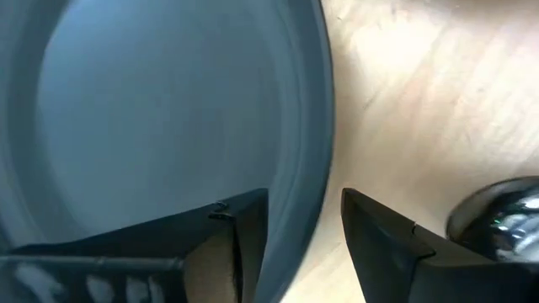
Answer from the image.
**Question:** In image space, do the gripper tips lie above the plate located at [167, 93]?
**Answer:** No.

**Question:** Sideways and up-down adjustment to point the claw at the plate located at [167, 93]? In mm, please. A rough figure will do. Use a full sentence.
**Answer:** The planar move that aligns the end effector with the plate located at [167, 93] is 64 mm left and 37 mm up.

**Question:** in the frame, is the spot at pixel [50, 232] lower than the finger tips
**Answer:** Yes.

